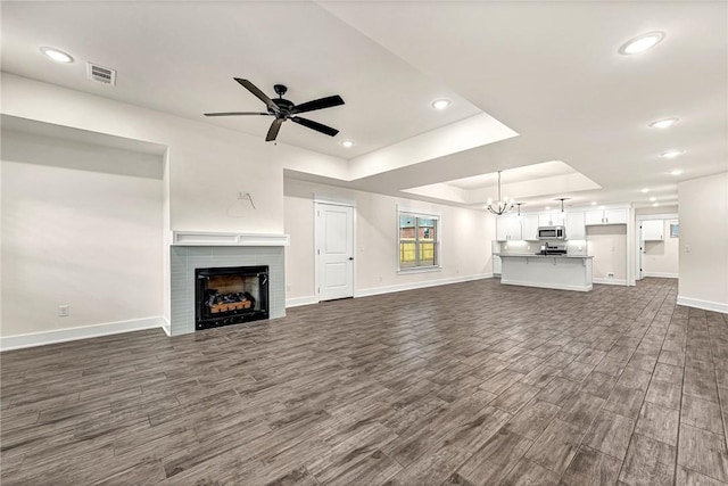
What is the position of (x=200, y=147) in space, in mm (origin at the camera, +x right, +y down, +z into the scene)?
(-2394, -1402, 4246)

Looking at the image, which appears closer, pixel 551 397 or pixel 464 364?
pixel 551 397

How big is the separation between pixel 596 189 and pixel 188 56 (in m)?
8.15

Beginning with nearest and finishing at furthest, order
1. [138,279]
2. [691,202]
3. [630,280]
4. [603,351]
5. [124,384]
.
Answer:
1. [124,384]
2. [603,351]
3. [138,279]
4. [691,202]
5. [630,280]

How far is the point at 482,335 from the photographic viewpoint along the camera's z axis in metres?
3.89

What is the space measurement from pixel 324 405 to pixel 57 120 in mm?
4240

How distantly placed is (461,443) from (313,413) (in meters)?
1.02

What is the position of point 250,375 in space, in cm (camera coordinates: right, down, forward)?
(-107, 125, 275)

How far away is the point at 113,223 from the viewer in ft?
13.4

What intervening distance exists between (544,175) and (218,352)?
7731 millimetres

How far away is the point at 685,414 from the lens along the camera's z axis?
2.06 m

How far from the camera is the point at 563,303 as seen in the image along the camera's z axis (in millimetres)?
6066

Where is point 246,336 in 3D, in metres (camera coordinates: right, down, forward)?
(-1.61, 1.27, 3.95)

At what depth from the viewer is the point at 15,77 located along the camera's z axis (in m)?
3.07

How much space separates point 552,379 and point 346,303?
4.15 m

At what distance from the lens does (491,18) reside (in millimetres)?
1772

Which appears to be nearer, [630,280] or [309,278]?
[309,278]

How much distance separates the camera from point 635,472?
1.53 m

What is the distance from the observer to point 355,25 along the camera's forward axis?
182cm

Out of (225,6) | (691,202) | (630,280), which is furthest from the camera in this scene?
(630,280)

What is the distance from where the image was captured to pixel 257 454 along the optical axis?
1.70 meters

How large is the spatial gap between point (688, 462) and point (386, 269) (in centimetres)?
613

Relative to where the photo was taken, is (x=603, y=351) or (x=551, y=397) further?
(x=603, y=351)
